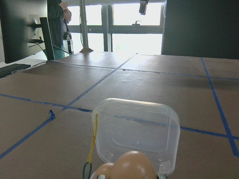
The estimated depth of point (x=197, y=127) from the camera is 39.3 cm.
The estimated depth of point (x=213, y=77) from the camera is 71.2 cm.
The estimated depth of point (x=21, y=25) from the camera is 86.8 cm.
